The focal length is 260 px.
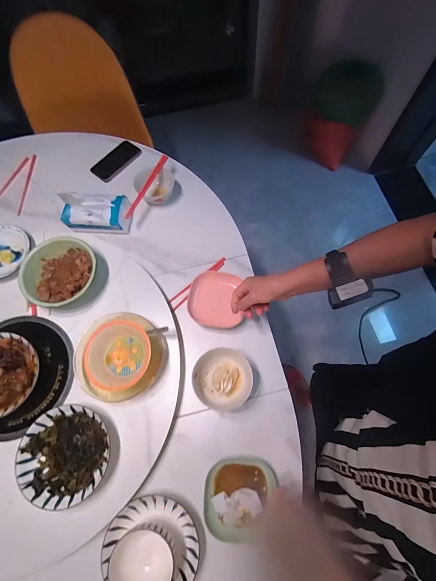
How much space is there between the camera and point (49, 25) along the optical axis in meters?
1.01

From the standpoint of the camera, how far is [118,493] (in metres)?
0.48

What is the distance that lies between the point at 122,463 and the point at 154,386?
158 millimetres

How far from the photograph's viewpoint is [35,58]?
1065 mm

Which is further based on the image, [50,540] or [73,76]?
[73,76]

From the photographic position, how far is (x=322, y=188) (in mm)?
1709

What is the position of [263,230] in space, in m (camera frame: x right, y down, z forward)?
(0.303, -0.384, 1.691)

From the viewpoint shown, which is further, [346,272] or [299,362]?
[299,362]

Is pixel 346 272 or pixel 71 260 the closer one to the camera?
pixel 346 272

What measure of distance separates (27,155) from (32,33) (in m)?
0.50

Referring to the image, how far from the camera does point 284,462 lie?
20.35 inches

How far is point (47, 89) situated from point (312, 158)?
155.4 cm

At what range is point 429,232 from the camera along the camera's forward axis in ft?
1.14

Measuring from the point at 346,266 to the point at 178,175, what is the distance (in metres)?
0.62

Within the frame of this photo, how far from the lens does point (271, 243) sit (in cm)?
169.0

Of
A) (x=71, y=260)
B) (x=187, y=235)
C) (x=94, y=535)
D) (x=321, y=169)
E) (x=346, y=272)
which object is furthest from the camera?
(x=321, y=169)

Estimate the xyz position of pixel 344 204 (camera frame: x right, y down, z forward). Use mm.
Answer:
(834, -557, 1696)

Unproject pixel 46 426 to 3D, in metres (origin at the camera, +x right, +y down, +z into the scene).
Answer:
(-0.354, 0.284, 0.529)

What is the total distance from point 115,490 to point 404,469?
19.64 inches

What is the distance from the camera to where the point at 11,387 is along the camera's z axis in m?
0.55

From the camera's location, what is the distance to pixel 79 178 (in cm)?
84.1

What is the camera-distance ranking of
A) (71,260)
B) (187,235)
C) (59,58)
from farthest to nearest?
1. (59,58)
2. (187,235)
3. (71,260)

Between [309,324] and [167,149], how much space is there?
1.96m
